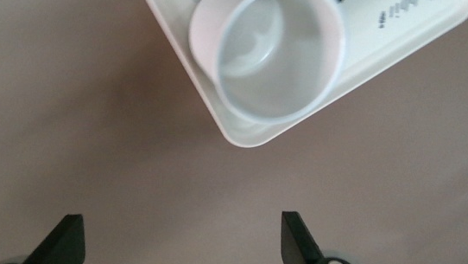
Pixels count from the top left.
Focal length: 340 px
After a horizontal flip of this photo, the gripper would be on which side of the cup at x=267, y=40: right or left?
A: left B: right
B
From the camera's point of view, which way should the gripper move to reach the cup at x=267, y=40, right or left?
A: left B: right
B
